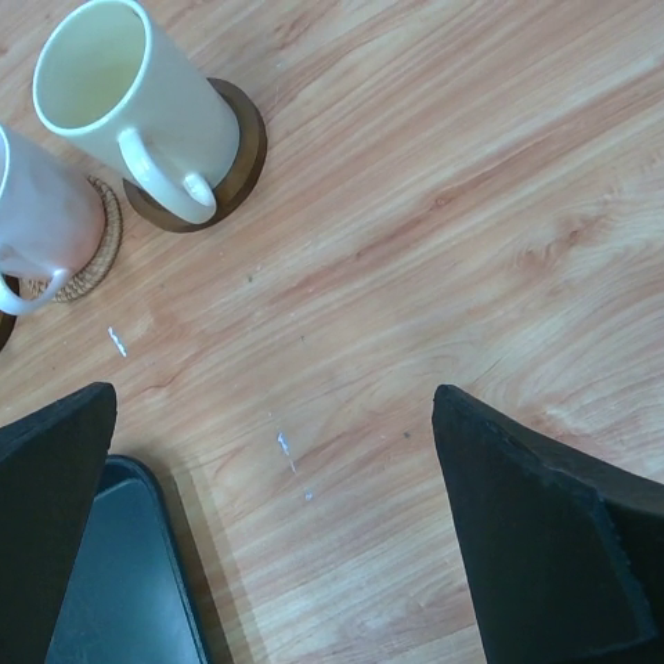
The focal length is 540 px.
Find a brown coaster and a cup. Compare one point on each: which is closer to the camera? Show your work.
Brown coaster: at (241, 179), depth ~ 34.5 cm
Cup: at (127, 109), depth ~ 26.9 cm
Comparison: 26.9 < 34.5
Closer: cup
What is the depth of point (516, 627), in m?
0.10
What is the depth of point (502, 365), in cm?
27.4
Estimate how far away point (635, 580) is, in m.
0.06
